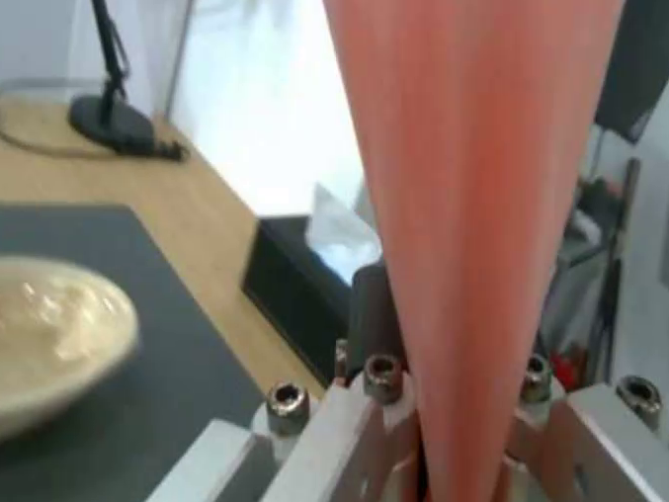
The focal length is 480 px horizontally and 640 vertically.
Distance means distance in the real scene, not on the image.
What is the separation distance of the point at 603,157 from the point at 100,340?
2.41m

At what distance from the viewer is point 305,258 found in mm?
643

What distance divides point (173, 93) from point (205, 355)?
644 mm

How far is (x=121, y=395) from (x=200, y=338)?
0.11 m

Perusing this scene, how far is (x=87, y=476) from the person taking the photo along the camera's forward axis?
0.42 metres

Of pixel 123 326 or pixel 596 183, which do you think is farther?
pixel 596 183

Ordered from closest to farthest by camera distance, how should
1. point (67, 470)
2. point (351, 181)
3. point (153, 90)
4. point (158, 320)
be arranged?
point (67, 470) → point (158, 320) → point (351, 181) → point (153, 90)

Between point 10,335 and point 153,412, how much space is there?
129 millimetres

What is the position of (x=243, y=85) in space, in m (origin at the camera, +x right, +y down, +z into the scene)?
(-0.167, -0.233, 0.923)

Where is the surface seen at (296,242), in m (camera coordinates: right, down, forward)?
(-0.048, -0.009, 0.656)

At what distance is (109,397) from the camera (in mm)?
478

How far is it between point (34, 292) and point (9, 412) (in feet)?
0.40

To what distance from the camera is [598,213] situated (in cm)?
202.8

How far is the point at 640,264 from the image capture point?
2196 millimetres

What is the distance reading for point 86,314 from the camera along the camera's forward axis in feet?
1.53

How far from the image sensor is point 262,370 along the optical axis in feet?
1.93

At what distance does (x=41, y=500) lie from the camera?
391mm

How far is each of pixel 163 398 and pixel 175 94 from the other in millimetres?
692

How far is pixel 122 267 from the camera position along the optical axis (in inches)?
23.95

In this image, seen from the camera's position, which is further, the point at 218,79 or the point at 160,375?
the point at 218,79

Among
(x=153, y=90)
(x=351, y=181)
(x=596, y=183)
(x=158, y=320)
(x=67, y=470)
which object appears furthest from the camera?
(x=596, y=183)

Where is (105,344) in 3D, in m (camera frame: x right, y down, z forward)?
(-0.200, 0.062, 0.443)

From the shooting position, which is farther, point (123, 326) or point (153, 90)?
point (153, 90)
